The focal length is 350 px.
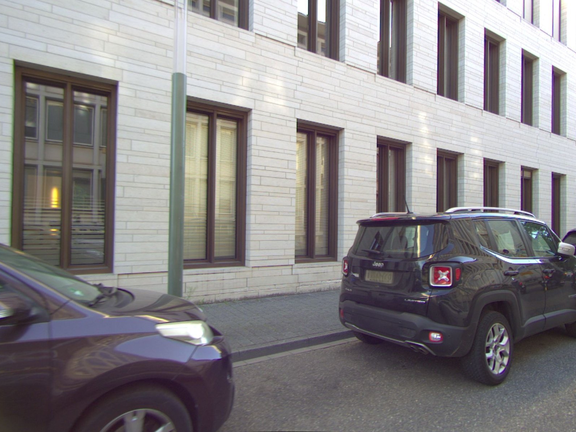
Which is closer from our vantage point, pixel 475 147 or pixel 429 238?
pixel 429 238

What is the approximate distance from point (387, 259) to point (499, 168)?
1080 cm

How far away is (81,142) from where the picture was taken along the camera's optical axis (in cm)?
1023

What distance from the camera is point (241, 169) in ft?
23.5

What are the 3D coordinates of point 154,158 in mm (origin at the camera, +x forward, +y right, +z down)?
(6047, -2268, -939)

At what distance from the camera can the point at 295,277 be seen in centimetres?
755

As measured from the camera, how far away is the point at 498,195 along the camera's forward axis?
12176 mm

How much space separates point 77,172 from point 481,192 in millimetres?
12942

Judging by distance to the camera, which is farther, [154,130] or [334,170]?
[334,170]

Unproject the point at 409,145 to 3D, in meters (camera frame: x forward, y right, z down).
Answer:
(9.59, 3.30, -1.84)

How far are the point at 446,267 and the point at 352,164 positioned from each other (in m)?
5.29

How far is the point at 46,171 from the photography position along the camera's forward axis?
10.2 metres

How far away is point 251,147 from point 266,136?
16.2 inches

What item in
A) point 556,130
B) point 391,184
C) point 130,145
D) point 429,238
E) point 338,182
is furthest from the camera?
point 556,130

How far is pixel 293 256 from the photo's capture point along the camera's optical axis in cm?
768

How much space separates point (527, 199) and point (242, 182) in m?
11.9

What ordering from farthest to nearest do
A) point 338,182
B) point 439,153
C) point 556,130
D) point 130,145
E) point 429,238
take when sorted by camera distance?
point 556,130 → point 439,153 → point 338,182 → point 130,145 → point 429,238

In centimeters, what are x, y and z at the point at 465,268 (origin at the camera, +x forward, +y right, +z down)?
(331, 167, 48)

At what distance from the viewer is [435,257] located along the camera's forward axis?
3323 mm

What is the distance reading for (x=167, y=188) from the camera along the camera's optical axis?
170 inches

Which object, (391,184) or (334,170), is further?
(391,184)

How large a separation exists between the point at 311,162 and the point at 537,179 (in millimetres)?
10450

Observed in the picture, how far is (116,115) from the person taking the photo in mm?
5787
